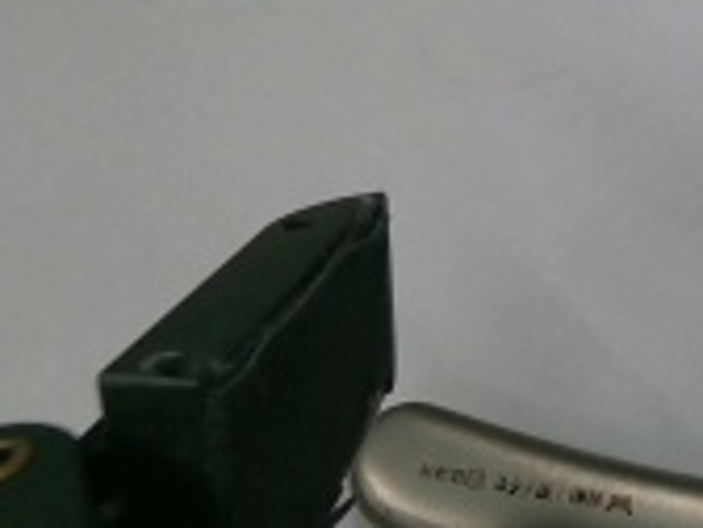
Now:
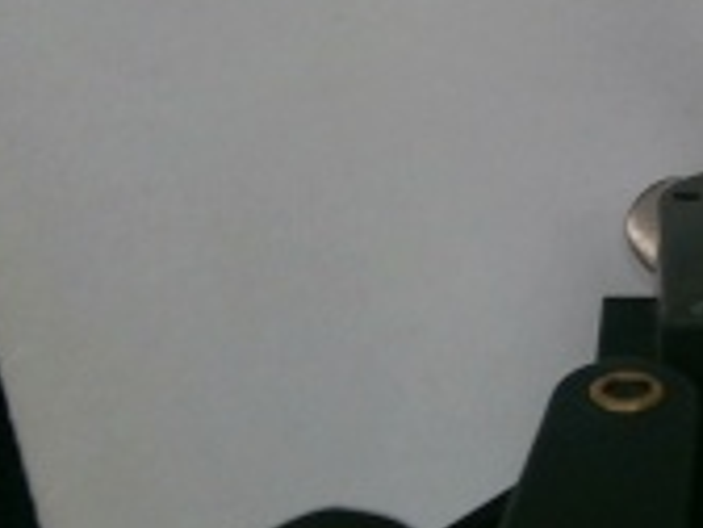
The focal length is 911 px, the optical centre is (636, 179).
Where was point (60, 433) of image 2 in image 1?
out of view
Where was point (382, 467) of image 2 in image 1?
out of view
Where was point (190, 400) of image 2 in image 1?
out of view
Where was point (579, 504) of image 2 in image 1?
on the gripper
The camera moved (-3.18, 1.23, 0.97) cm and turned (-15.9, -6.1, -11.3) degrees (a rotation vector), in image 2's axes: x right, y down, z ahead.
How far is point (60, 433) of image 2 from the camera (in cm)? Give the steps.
Same point in image 1: out of view, so can't triangulate
Estimated depth ~ 11.4 cm
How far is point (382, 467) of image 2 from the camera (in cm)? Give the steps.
Same point in image 1: out of view, so can't triangulate
Estimated depth ~ 10.9 cm
